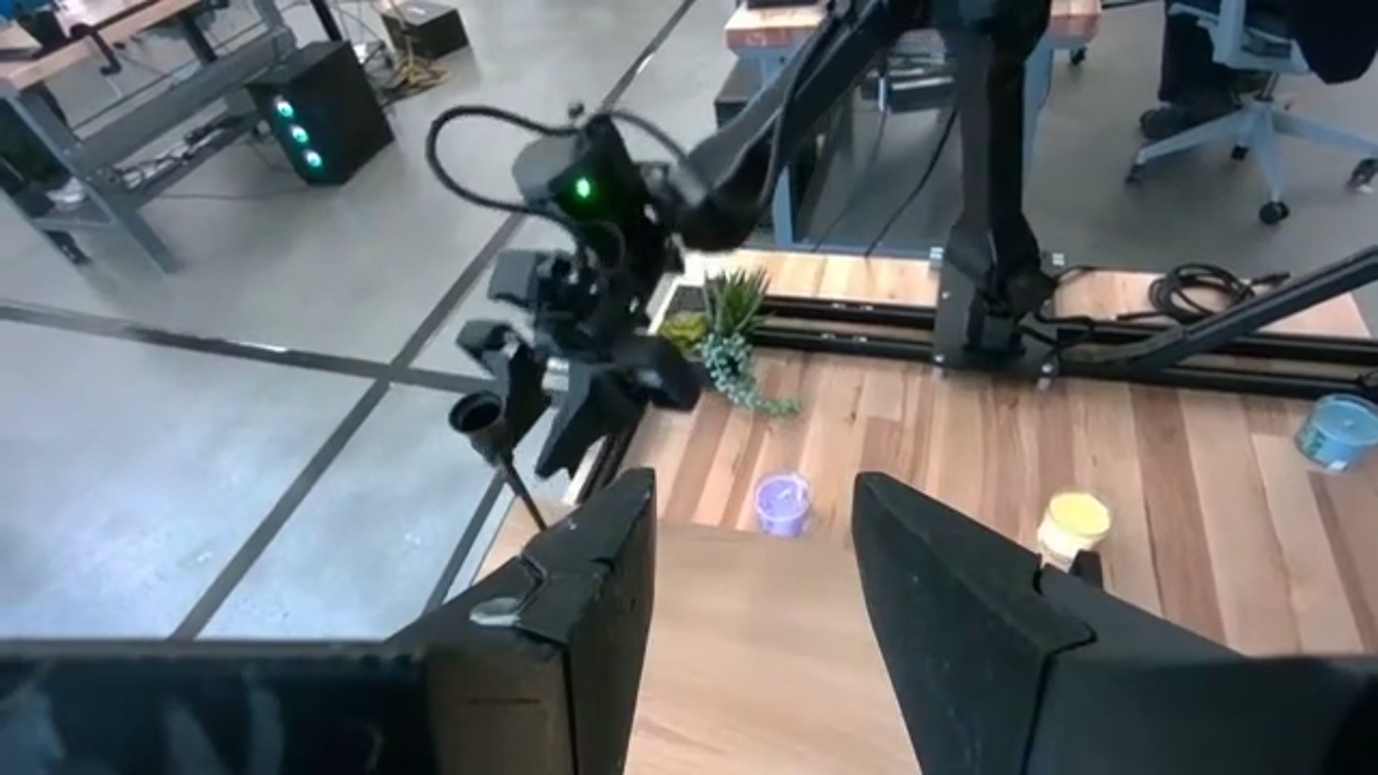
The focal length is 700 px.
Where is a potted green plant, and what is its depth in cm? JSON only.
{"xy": [711, 332], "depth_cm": 74.7}
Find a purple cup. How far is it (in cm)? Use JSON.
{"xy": [782, 491], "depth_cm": 64.9}
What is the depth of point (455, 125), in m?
3.614
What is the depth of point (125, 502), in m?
2.088
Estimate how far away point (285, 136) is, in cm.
329.6
